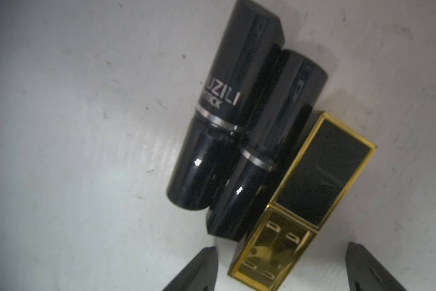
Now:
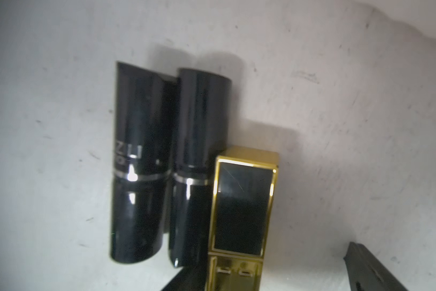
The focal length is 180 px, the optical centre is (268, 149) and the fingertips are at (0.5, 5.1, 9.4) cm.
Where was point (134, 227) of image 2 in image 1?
[197, 172]
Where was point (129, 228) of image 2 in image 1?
[193, 171]
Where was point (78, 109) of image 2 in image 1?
[150, 52]
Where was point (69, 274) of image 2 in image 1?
[124, 225]
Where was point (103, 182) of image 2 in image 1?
[169, 132]
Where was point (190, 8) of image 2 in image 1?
out of view
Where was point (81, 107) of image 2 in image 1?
[154, 50]
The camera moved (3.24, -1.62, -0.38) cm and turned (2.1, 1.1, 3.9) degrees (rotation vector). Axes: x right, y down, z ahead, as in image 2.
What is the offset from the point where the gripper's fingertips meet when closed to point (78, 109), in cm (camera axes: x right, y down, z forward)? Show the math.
In image 1: (150, 52)
Lens distortion: small
Corrected for the turn = (150, 52) rotated by (-2.1, -1.1, -3.9) degrees = (141, 67)
Parallax in x = 141 - 78 = 63 px
Pixels from centre = 141 - 268 = -127 px
Depth = (focal length * move right - pixels from centre * move ahead) / parallax = (180 * 3.24 - (-127) * (-0.38)) / 63 = (583.2 - 48.26) / 63 = 534.94 / 63 = 8.5 cm
Right of the camera ≈ -9.1 cm
Down from the camera ≈ -1.8 cm
Offset = (right, down, depth) - fingertips = (-9.1, -1.8, 8.5) - (0.5, 5.1, 9.4) = (-9.6, -6.9, -0.9) cm
Is that point where the fingertips would close? no
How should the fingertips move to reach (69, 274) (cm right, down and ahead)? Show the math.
In image 1: (124, 225)
Lens distortion: small
Corrected for the turn = (124, 225) rotated by (-2.1, -1.1, -3.9) degrees = (122, 244)
Parallax in x = 122 - 69 = 53 px
Pixels from centre = 122 - 268 = -146 px
Depth = (focal length * move right - pixels from centre * move ahead) / parallax = (180 * 3.24 - (-146) * (-0.38)) / 53 = (583.2 - 55.48) / 53 = 527.72 / 53 = 10.0 cm
Right of the camera ≈ -11.1 cm
Down from the camera ≈ 6.5 cm
Offset = (right, down, depth) - fingertips = (-11.1, 6.5, 10.0) - (0.5, 5.1, 9.4) = (-11.6, 1.4, 0.6) cm
Is that point where the fingertips would close? no
